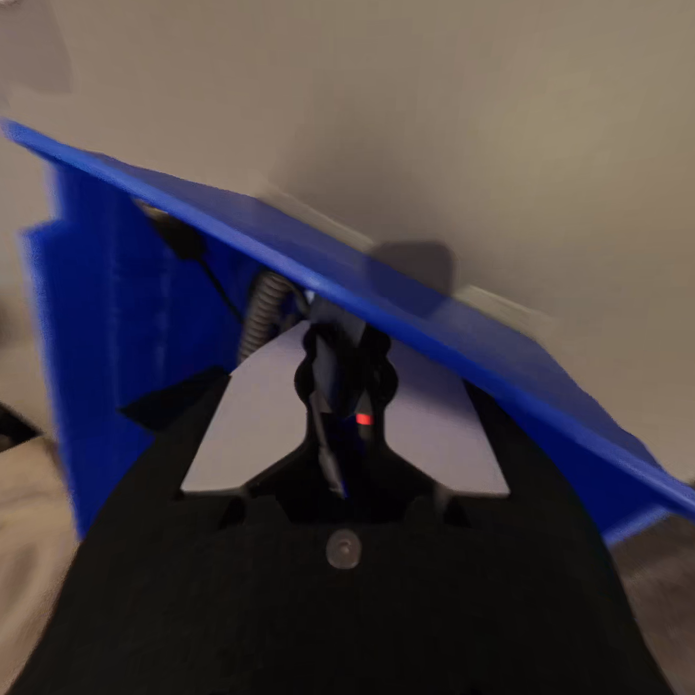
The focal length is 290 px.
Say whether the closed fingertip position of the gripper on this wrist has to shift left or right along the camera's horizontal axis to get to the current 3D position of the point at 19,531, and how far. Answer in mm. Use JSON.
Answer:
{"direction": "left", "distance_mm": 519}

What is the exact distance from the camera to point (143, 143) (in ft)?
0.63

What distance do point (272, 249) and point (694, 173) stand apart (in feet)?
0.53

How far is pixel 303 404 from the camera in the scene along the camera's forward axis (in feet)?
0.27

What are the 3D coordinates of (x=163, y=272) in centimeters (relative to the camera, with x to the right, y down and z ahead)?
(-9.6, -3.9, 15.3)

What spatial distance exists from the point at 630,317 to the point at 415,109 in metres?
0.14

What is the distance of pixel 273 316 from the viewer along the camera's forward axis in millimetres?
169

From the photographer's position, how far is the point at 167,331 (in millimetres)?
176

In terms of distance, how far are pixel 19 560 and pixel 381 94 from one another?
2.407 feet

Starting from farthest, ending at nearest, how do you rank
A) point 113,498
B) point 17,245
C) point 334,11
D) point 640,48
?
point 17,245 → point 334,11 → point 640,48 → point 113,498

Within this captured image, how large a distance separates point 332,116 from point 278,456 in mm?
164

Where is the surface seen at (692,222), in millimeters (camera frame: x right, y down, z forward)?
(138, -50, 116)

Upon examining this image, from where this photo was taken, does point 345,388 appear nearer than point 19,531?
Yes

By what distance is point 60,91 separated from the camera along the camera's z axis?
0.20m

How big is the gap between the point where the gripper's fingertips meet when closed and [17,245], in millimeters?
359

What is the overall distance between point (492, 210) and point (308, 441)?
0.446 ft

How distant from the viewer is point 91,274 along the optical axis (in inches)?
4.89

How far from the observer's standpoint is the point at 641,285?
129mm

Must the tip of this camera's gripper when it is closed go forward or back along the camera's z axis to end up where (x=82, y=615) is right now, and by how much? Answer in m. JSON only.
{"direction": "back", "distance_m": 0.099}

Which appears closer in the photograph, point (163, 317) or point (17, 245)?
point (163, 317)

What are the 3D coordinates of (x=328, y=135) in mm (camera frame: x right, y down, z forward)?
(-10, -110, 152)

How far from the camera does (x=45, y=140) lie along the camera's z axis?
8.4 cm

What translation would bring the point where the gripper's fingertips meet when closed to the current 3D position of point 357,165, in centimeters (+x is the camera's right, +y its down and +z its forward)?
(0.6, -8.5, 0.9)

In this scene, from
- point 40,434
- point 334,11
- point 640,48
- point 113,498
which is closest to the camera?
point 113,498

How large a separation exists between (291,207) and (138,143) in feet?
0.39

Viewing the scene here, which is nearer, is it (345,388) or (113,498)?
(113,498)

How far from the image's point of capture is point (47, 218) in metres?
0.25
